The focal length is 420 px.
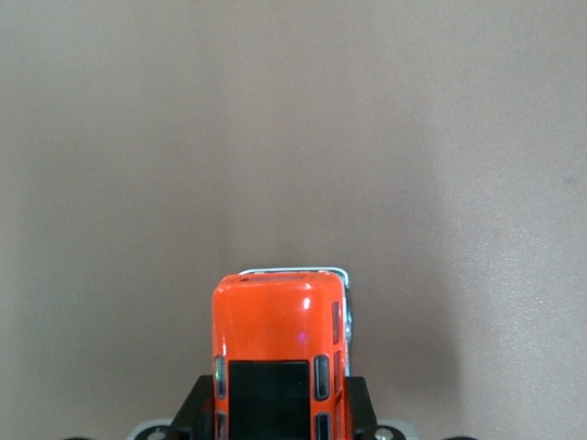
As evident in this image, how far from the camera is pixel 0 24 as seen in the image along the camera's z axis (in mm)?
261

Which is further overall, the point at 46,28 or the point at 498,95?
the point at 46,28

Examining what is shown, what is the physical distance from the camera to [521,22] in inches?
6.91

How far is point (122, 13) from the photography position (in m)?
0.24

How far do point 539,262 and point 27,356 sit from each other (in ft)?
0.84

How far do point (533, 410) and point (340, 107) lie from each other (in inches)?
5.89

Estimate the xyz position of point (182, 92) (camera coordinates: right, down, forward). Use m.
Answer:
(-0.056, -0.065, 0.219)

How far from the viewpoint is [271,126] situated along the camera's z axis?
20.3cm

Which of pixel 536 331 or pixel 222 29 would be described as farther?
pixel 222 29

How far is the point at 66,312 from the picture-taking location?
22.4 cm

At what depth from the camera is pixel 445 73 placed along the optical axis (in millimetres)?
182

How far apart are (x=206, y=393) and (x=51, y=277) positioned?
135 millimetres

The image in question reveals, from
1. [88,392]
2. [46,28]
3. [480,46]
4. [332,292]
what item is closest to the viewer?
[332,292]

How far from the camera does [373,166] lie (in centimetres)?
18.7

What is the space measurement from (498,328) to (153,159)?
0.591ft

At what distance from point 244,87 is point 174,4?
6.5 centimetres

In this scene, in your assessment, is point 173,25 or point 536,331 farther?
point 173,25

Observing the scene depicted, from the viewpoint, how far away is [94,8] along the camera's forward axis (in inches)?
9.53

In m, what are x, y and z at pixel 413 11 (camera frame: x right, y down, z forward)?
(0.054, -0.093, 0.190)

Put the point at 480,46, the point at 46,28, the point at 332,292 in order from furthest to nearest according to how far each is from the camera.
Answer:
the point at 46,28 > the point at 480,46 > the point at 332,292

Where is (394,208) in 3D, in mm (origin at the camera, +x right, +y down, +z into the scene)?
(44, -5, 182)

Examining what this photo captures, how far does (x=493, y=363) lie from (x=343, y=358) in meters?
0.07

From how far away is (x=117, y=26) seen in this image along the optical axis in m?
0.24
